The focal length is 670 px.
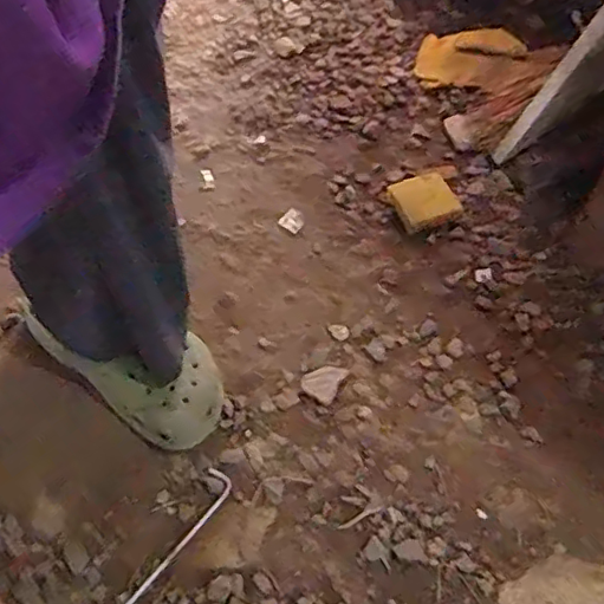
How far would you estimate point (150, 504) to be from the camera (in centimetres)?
68.2

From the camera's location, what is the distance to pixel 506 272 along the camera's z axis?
853mm

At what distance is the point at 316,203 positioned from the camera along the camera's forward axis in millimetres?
936

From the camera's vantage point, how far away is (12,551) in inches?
25.56

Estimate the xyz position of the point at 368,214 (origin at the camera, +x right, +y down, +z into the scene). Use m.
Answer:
(0.091, -0.120, 0.919)

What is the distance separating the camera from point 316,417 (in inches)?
29.15

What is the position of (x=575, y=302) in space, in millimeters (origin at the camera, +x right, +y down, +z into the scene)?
(336, 0, 827)

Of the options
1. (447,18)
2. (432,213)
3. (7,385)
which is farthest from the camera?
(447,18)

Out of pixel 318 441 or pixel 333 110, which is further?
pixel 333 110

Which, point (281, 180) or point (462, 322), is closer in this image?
point (462, 322)

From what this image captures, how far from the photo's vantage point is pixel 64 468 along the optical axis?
2.311 ft

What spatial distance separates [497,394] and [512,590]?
21.0cm

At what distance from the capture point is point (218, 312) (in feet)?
2.700

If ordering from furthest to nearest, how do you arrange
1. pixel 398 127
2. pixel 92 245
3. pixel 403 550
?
1. pixel 398 127
2. pixel 403 550
3. pixel 92 245

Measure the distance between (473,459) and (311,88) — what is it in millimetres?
646

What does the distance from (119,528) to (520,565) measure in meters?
0.399

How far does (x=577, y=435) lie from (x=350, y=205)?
417 millimetres

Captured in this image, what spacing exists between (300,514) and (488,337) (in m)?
0.311

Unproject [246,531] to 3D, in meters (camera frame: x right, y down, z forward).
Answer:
(-0.056, 0.230, 0.665)

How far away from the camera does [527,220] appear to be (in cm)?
90.7

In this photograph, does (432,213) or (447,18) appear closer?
(432,213)

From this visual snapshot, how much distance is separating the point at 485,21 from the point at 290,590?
0.987 metres

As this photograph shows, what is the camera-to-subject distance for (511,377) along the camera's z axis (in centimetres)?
77.2
